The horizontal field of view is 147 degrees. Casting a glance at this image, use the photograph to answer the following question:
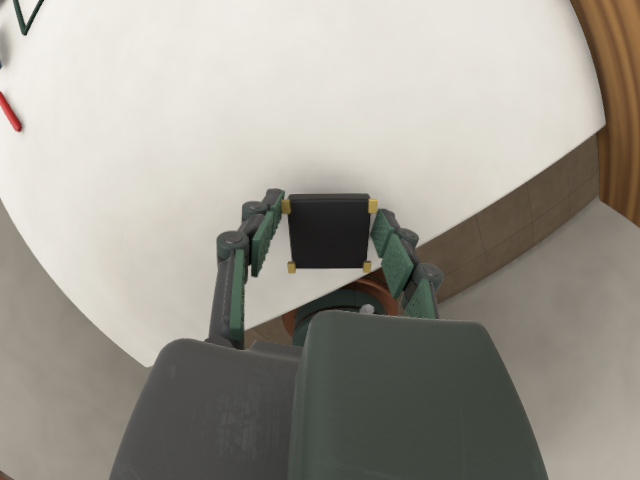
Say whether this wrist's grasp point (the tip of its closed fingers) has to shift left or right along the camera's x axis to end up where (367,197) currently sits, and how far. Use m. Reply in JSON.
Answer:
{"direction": "right", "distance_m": 0.027}

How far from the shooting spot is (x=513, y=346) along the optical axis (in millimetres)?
861

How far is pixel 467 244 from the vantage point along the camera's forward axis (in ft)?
3.745

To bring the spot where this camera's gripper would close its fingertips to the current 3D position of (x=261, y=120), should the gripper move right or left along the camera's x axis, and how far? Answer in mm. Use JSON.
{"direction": "left", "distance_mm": 56}

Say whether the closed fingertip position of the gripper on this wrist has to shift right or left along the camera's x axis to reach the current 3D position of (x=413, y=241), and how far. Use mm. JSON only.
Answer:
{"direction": "right", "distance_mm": 52}

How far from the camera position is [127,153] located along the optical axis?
0.196 metres

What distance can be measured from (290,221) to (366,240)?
5.8 cm

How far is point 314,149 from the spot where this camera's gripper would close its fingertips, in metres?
0.073

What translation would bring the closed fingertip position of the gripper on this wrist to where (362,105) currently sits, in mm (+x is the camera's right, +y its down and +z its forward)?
(28, -99, 8)

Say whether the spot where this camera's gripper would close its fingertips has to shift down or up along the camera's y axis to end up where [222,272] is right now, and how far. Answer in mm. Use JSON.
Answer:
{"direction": "down", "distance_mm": 24}

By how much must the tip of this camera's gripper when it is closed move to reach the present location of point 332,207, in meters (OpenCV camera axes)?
(0.002, -0.012, 0.000)

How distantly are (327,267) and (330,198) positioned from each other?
0.058 meters

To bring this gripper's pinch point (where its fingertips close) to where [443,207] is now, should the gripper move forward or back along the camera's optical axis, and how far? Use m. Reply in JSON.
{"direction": "forward", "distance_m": 0.052}

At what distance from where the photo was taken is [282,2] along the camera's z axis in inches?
5.26

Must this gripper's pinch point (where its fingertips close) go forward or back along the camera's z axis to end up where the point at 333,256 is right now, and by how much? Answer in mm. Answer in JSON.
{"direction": "forward", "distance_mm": 21}

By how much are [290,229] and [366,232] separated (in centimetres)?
5.6

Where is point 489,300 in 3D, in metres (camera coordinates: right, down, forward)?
(0.943, 0.337, 1.136)

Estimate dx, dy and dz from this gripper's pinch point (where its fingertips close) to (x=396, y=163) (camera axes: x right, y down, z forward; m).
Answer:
(0.060, -0.056, 0.032)

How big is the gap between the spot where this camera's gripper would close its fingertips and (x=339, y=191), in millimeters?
59

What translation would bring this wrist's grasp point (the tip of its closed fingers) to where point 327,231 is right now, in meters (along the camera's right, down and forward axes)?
(-0.001, 0.004, 0.010)
